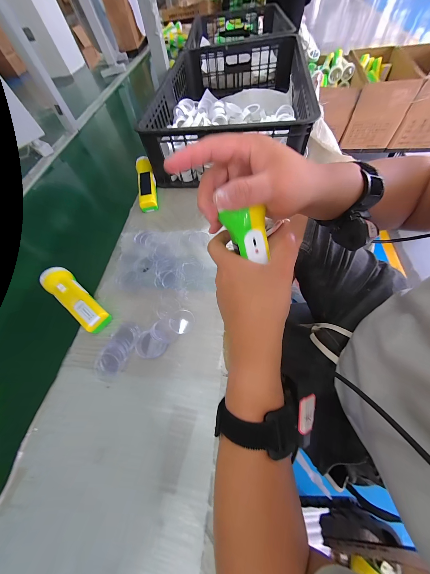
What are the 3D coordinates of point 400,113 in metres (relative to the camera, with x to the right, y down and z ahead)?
(0.751, -0.699, 0.779)

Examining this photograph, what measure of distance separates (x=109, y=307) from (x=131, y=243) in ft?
0.506

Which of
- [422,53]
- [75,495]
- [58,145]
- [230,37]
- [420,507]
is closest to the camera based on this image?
[420,507]

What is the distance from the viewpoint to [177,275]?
38.4 centimetres

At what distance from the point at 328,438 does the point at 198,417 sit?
0.793 feet

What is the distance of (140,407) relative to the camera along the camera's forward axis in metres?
0.281

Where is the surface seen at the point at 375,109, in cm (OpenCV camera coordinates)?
(65.0, -71.9, 78.0)

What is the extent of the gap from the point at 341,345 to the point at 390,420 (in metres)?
0.246

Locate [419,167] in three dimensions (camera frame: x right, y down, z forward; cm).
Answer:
(26.2, -15.2, 24.7)

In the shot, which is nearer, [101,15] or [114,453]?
[114,453]

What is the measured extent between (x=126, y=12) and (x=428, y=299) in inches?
77.30

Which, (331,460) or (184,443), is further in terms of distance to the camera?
(331,460)

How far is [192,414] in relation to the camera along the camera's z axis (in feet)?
0.900

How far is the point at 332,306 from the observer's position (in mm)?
424

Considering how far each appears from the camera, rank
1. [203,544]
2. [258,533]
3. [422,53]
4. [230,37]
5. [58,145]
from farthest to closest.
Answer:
1. [230,37]
2. [422,53]
3. [58,145]
4. [203,544]
5. [258,533]

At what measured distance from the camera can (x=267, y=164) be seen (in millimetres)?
157

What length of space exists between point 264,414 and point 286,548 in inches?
4.90

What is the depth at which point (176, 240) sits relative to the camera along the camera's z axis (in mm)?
432

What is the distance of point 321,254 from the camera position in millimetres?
429

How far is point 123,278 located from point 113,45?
1.489 metres

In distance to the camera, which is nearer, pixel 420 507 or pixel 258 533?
pixel 420 507

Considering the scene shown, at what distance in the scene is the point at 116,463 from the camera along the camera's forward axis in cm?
25.2

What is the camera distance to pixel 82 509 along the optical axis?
233 mm
